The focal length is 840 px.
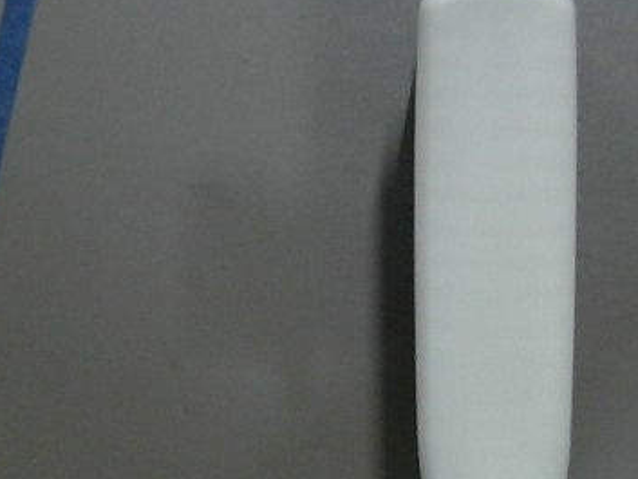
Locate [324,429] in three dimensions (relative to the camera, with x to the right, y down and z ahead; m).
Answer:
(0.002, 0.061, 0.268)

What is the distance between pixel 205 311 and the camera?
0.894ft

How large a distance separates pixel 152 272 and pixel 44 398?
0.055 meters

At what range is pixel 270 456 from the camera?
27.1cm

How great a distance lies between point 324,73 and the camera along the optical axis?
10.44 inches

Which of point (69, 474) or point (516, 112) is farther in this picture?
point (69, 474)

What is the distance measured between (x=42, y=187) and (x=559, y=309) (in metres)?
0.169

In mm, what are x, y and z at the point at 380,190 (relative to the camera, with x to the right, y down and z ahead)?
(19, -15, 264)

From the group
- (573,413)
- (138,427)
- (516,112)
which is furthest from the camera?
(138,427)

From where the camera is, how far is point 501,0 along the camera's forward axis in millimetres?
206

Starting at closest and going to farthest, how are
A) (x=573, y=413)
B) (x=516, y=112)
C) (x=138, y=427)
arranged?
(x=516, y=112), (x=573, y=413), (x=138, y=427)

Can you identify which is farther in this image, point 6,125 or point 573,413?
point 6,125

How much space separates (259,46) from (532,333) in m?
0.127

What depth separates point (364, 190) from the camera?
264mm

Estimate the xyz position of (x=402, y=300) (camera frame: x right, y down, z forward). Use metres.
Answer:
(0.026, 0.019, 0.263)

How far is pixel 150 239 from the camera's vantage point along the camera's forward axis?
0.275m

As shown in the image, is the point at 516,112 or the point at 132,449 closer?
the point at 516,112

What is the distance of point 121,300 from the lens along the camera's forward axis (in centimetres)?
27.6

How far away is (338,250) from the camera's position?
0.873 feet

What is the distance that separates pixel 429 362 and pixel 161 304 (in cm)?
10.1

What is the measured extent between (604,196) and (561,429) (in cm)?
8.3

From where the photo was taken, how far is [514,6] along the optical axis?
0.206m
